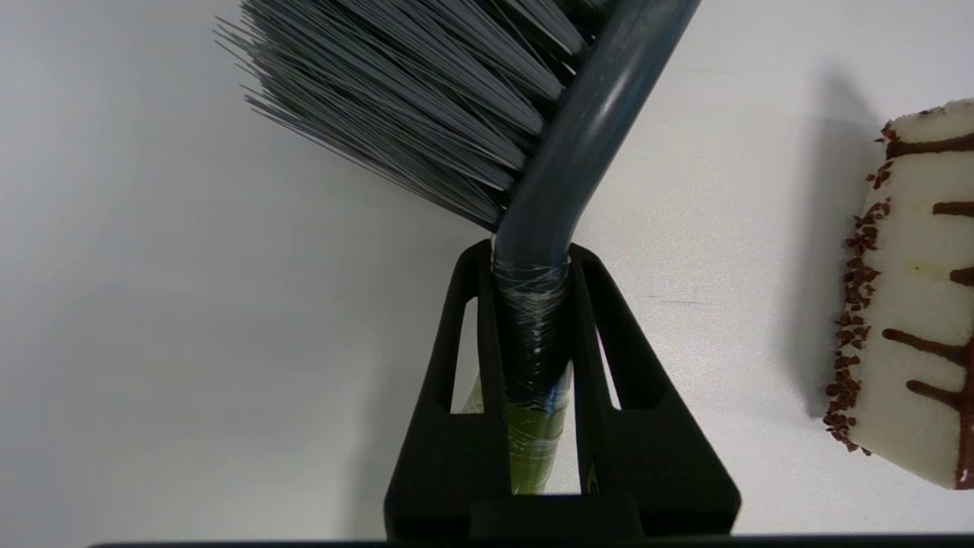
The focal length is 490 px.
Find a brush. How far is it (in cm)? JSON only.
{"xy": [564, 152], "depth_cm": 9.7}
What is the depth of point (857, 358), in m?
0.15
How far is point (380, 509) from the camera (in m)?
0.16
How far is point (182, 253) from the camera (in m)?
0.15
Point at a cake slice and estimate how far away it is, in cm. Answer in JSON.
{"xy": [913, 289], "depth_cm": 13.0}
